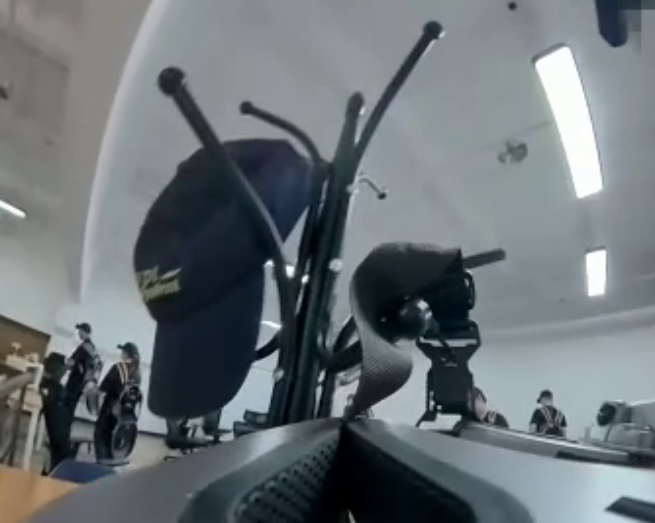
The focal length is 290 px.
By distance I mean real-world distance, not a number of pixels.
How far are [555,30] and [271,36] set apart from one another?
1859 millimetres

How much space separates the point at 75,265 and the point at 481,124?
372.7cm

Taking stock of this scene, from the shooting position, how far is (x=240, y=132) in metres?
2.557

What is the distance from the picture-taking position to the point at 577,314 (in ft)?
11.105

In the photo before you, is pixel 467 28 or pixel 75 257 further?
pixel 75 257

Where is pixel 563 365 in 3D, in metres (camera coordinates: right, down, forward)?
(3.309, 1.445, 3.290)

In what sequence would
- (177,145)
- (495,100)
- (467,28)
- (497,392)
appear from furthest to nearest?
(497,392)
(177,145)
(495,100)
(467,28)

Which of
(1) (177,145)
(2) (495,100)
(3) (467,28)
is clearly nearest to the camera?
(3) (467,28)

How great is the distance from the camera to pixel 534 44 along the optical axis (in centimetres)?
141.6

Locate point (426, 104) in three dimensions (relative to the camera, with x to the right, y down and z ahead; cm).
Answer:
(73.9, -120.4, 203.8)

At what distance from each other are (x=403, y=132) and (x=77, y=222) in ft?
8.106

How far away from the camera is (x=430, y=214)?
10.292ft

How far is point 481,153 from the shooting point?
2305 millimetres

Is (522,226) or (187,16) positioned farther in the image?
(522,226)

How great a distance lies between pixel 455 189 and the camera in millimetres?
2734

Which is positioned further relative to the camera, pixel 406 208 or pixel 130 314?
pixel 130 314

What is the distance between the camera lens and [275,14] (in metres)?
1.620

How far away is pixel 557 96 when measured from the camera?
1.084 meters

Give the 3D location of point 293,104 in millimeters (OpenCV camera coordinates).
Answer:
(-287, -1277, 2255)

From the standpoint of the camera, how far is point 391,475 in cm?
7.2

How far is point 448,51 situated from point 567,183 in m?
1.742

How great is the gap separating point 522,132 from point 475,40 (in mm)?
881

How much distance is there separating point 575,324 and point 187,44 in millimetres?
5531
